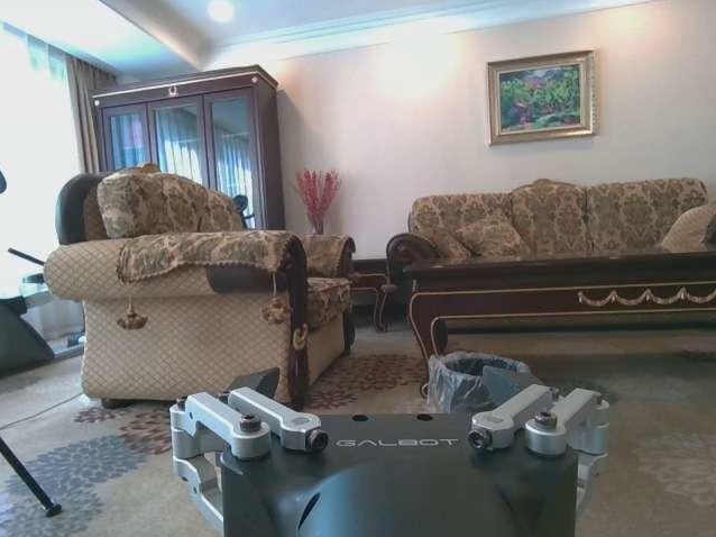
how far the point at (62, 174) from the point at (303, 312)
Measure in feet. Round it. Reply in plain English.
Answer: The direct distance between the point at (62, 174) and the point at (303, 312) works out to 10 ft.
I'm wondering how far the point at (46, 371) is from the point at (75, 190). Measure in feet. Round it. Reply in plain English.
Answer: Straight-line distance, the point at (75, 190) to the point at (46, 371): 4 ft.
Say which is more distant from the camera: the point at (522, 171) or the point at (552, 331). Reply in plain English.
Answer: Ranking the point at (522, 171) and the point at (552, 331) by depth, the farther comes out as the point at (522, 171).
Please identify which of the point at (46, 371) and the point at (550, 108) is nearest the camera. Reply in plain English.
Answer: For the point at (46, 371) versus the point at (550, 108), closer to the camera is the point at (46, 371).
The point at (552, 331) from the point at (522, 171), distance? Measure in feet. Round it. Reply in plain English.
Answer: The estimated distance from the point at (522, 171) to the point at (552, 331) is 4 ft.
Is the point at (303, 312) farther from the camera than the point at (62, 174), or is it the other way around? Reply in plain English.
Answer: Between the point at (303, 312) and the point at (62, 174), the one lying at greater depth is the point at (62, 174).
